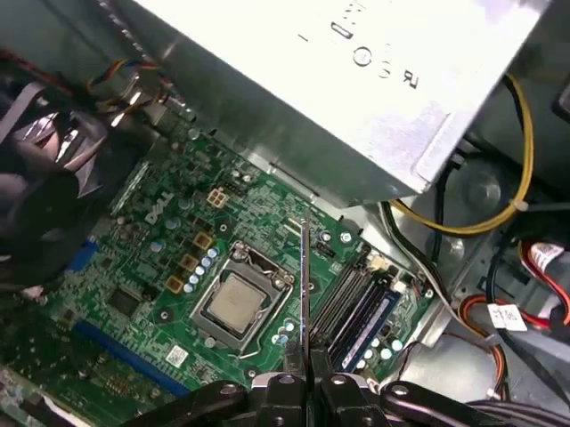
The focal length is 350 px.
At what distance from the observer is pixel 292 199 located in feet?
0.831

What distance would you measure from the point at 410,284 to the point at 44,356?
0.771 ft

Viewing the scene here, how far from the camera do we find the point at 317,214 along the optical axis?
25.4 cm

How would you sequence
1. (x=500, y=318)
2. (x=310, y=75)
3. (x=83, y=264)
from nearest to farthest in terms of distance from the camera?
(x=310, y=75) < (x=500, y=318) < (x=83, y=264)

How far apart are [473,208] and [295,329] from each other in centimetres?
16.2

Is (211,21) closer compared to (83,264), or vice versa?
(211,21)

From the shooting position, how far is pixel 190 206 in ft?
0.819

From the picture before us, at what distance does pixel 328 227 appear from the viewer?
0.254 meters

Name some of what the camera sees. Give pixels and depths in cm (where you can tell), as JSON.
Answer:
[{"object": "ram", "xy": [305, 277]}, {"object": "processor socket", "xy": [233, 302], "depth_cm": 24.5}]

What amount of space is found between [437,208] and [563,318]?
0.105 meters

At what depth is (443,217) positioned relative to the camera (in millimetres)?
264

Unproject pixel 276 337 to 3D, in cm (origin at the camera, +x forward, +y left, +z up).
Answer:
(24.8, 0.5, -8.4)

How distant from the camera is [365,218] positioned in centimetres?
26.2

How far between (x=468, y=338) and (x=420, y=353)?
0.036 meters

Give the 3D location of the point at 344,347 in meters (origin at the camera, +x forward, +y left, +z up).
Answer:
(0.245, -0.042, -0.090)

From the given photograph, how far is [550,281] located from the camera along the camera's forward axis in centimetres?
20.4

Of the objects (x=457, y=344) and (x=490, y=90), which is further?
(x=457, y=344)

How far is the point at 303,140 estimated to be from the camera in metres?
0.145
